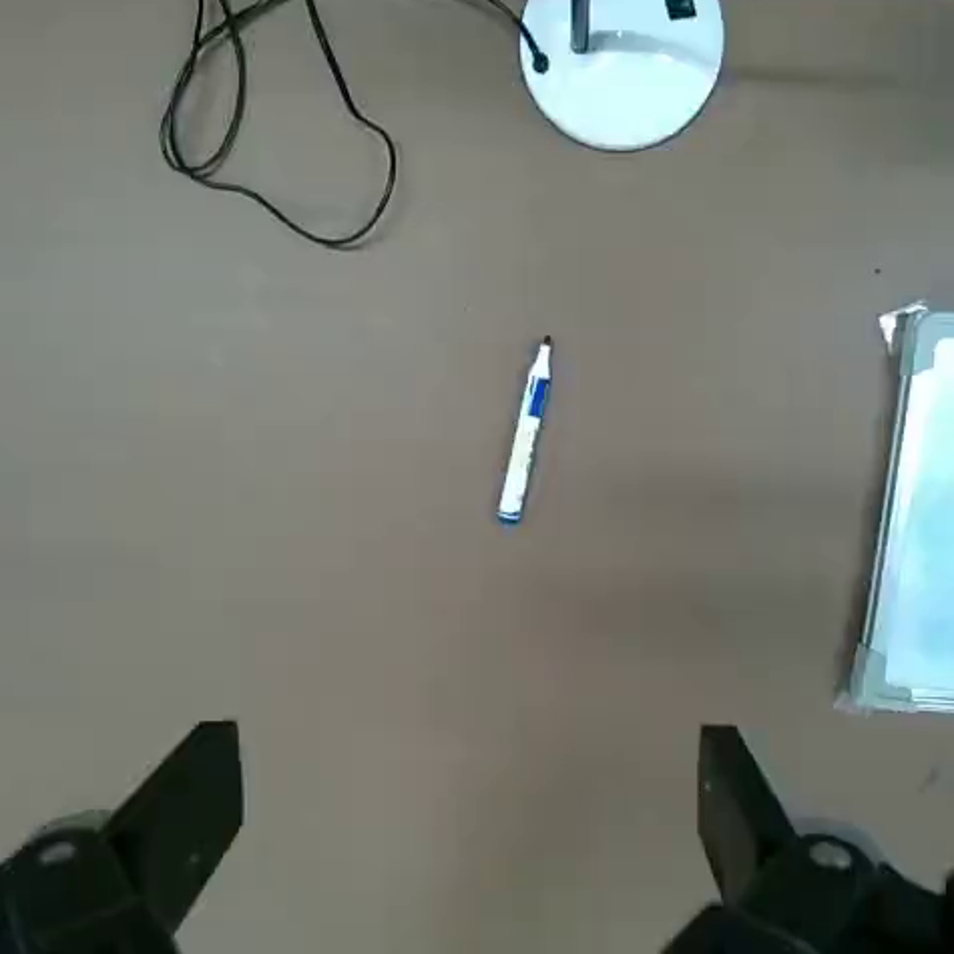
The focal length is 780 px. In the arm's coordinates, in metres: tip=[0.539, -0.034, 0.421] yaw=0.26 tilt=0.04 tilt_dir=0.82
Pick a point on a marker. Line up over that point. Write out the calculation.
Marker: pixel (541, 372)
Going straight down, the gripper lands at: (494, 492)
Offset right in the image ≈ 0.033 m
Offset up in the image ≈ 0.086 m
Image right, in the arm's axes = (cos(yaw), sin(yaw)) = (cos(0.26), sin(0.26)) = (0.966, 0.257)
Image up, in the arm's axes = (-sin(yaw), cos(yaw)) = (-0.257, 0.966)
Move = offset right × image right + offset up × image up = 0.033 × (0.966, 0.257) + 0.086 × (-0.257, 0.966) = (0.010, 0.092) m
Target = tip + move = (0.539, -0.034) + (0.010, 0.092) = (0.549, 0.058) m
Length of the move = √(0.010² + 0.092²) = 0.093 m
Lined up to begin with (within 0.02 m)? 0.093 ≥ 0.02, so no
